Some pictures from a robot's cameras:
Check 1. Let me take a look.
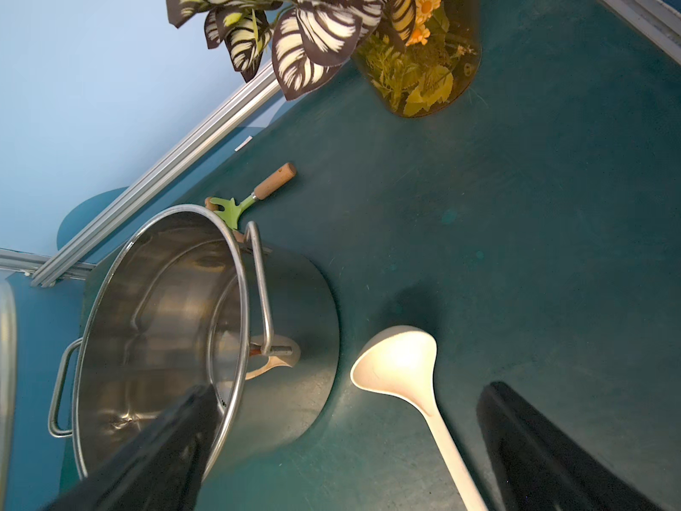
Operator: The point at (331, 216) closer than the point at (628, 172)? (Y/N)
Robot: N
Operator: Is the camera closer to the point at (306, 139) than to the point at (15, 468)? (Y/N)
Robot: Y
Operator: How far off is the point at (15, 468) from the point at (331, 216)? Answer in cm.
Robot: The actual distance between the point at (331, 216) and the point at (15, 468) is close to 77.4 centimetres.
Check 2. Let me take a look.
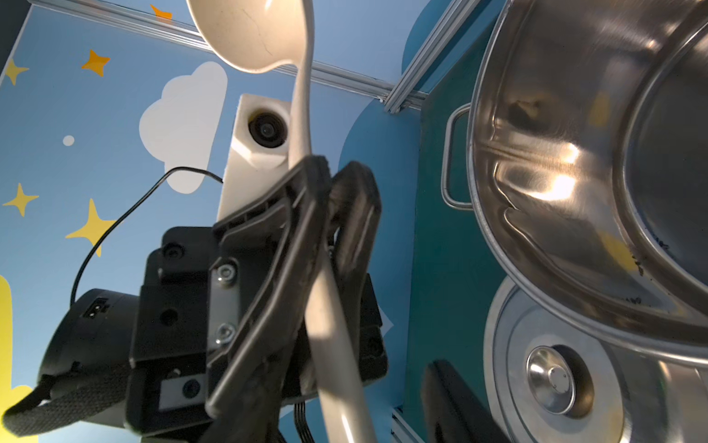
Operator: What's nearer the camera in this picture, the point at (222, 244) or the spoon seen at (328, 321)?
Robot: The point at (222, 244) and the spoon seen at (328, 321) differ in depth, and the closer of them is the spoon seen at (328, 321).
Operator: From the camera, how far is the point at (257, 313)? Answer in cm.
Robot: Looking through the camera, the point at (257, 313) is about 9.5 centimetres away.
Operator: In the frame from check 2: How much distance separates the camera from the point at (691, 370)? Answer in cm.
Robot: Seen from the camera, the point at (691, 370) lies at a depth of 23.5 centimetres.
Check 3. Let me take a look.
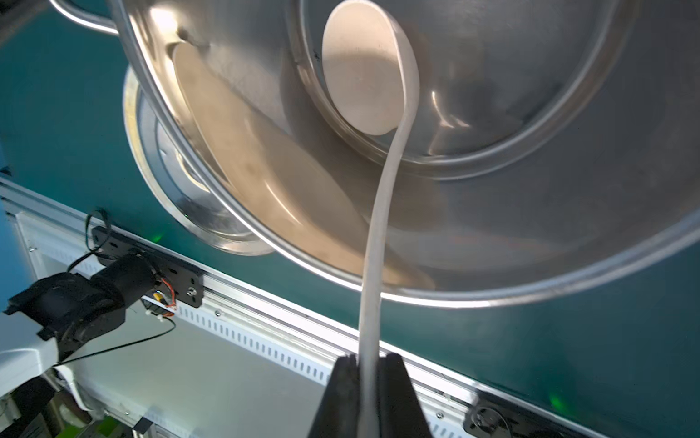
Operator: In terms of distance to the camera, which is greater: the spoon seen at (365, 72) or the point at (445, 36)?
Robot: Depth comparison of the spoon seen at (365, 72) and the point at (445, 36): the farther is the point at (445, 36).
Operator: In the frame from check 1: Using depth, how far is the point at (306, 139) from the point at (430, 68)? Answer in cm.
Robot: The estimated distance from the point at (430, 68) to the point at (306, 139) is 23.2 centimetres.
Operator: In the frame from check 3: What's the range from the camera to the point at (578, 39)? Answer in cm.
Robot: The range from the camera to the point at (578, 39) is 21.6 centimetres.
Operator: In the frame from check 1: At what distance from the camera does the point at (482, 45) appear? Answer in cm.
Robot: The camera depth at the point at (482, 45) is 36.8 centimetres.
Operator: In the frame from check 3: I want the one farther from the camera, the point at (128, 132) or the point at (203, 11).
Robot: Of the point at (128, 132) and the point at (203, 11), the more remote from the camera is the point at (128, 132).
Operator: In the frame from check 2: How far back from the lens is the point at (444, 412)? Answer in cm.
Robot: Looking through the camera, the point at (444, 412) is about 8.4 centimetres away.
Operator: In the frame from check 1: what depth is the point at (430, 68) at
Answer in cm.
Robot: From where the picture was taken, the point at (430, 68) is about 32.8 centimetres away.
